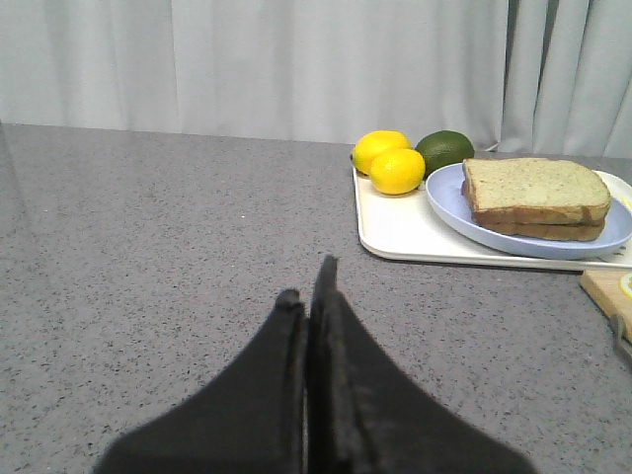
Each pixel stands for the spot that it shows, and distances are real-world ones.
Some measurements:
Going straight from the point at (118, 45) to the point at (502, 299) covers 64.5cm.
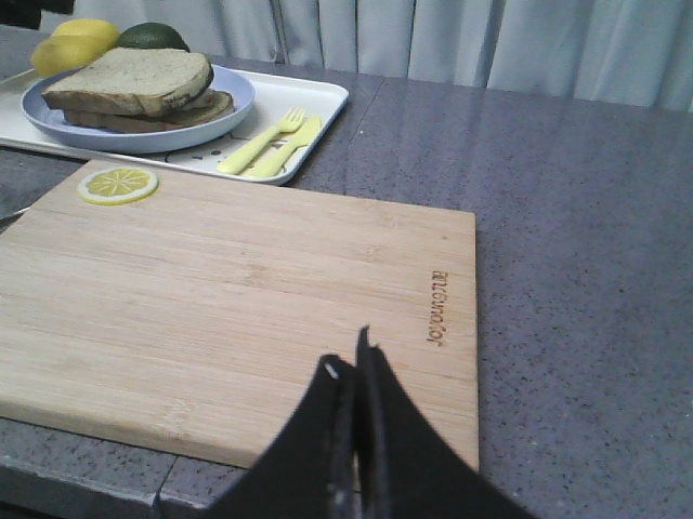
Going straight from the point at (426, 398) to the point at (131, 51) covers 49.7cm.
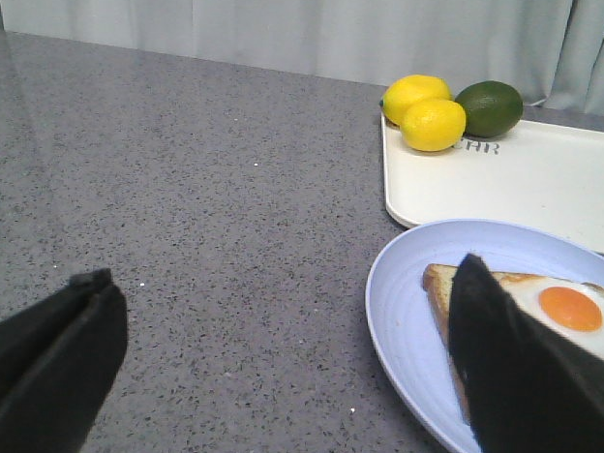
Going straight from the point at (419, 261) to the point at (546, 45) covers 46.3cm.
